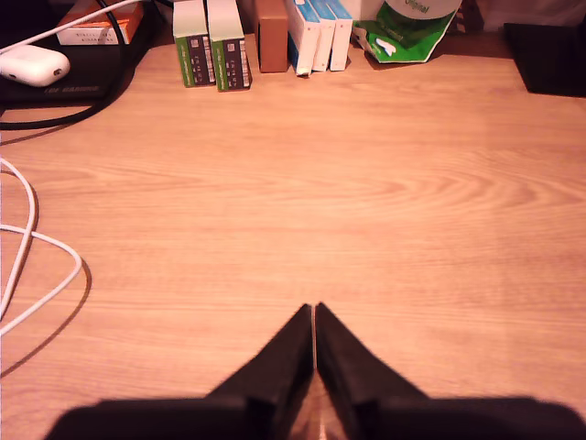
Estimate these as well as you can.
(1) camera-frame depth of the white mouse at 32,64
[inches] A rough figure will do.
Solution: 15 inches
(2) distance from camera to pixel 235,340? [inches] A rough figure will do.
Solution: 9 inches
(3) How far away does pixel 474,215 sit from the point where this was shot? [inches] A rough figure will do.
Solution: 11 inches
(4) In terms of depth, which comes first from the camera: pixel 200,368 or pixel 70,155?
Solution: pixel 200,368
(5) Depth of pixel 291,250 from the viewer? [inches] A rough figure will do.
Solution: 10 inches
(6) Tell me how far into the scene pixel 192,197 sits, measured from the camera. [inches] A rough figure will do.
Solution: 12 inches
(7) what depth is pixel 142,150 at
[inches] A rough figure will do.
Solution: 14 inches
